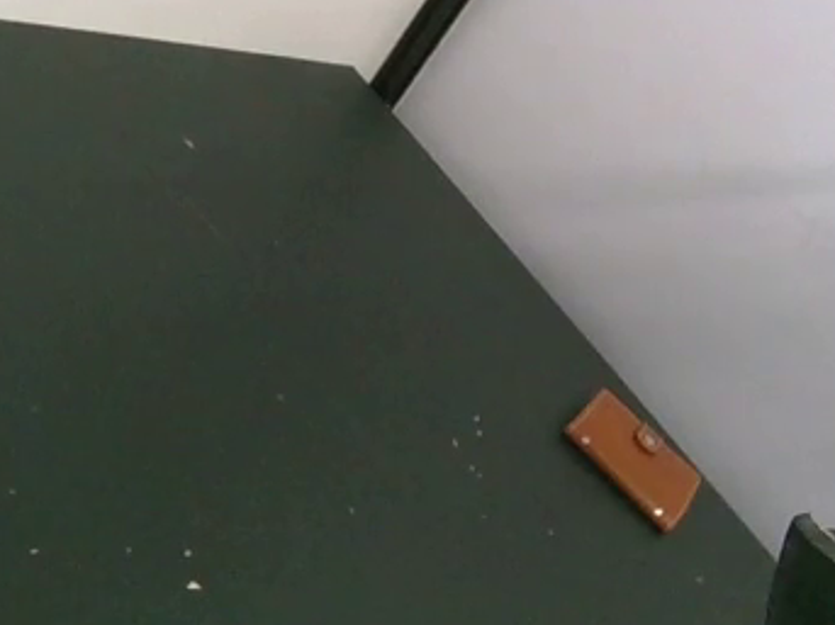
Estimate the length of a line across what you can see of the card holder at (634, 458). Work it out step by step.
True span ≈ 10.8 cm
Edges: (584, 409), (688, 511)
Apparent span = √((688 − 584)² + (511 − 409)²) = 146 px
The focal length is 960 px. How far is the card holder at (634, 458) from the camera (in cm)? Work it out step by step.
Depth = focal length × true span ÷ apparent span = 960 × 10.8 ÷ 146 = 71.0 cm
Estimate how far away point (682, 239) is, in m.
0.872
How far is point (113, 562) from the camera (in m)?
0.450
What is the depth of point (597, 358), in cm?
84.8
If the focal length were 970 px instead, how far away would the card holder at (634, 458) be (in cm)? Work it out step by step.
Depth = focal length × true span ÷ apparent span = 970 × 10.8 ÷ 146 = 71.8 cm
